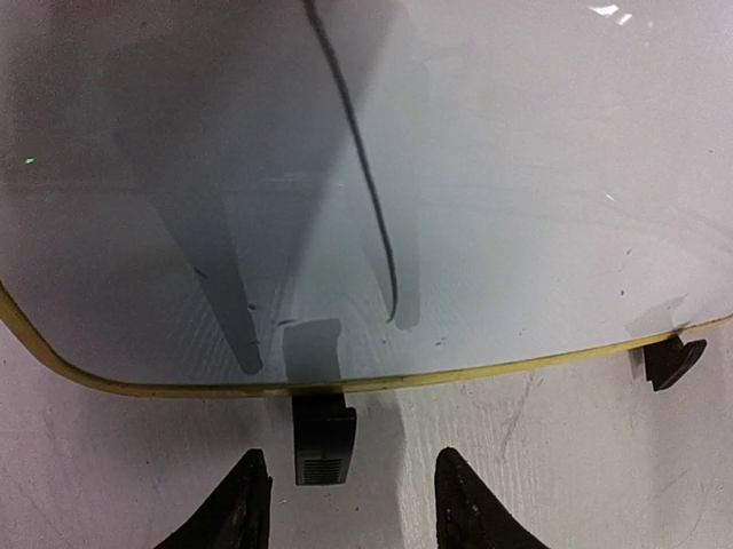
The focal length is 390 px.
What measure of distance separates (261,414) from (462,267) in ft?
0.252

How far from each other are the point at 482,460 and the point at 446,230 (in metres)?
0.103

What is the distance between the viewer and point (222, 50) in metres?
0.031

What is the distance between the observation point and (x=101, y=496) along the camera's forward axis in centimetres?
8.8

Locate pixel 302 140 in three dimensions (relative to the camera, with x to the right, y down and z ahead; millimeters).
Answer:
(-6, -14, 40)

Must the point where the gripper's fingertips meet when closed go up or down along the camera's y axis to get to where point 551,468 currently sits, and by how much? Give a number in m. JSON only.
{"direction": "down", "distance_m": 0.027}

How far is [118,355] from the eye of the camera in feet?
0.212

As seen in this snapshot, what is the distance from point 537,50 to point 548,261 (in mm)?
41

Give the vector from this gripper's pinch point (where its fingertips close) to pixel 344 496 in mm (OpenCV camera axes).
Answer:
(-4, 20, 13)

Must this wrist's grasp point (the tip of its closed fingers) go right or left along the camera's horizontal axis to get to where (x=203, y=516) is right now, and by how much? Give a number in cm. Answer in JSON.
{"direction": "left", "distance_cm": 3.0}

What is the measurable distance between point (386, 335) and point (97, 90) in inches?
2.46

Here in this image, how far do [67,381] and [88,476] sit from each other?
0.030 m

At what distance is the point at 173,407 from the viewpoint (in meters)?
0.101

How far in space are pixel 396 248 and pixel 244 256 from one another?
22 millimetres

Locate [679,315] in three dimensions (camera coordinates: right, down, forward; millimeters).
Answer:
(119, 18, 109)

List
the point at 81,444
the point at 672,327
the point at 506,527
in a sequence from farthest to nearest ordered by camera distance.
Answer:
1. the point at 672,327
2. the point at 81,444
3. the point at 506,527

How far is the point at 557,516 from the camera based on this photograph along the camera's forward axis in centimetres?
12.2

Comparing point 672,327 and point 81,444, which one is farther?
point 672,327

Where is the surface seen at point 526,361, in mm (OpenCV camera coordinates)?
(49, 27, 103)

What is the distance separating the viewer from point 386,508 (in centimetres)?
10.9

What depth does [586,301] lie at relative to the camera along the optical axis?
0.081 meters

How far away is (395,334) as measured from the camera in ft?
0.245

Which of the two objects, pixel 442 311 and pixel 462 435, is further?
pixel 462 435

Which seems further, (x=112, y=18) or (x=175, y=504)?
(x=175, y=504)

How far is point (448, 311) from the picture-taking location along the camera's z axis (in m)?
0.072

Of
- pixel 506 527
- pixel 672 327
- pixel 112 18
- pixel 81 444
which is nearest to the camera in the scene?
pixel 112 18

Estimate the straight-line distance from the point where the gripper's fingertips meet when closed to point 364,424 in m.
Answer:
0.020
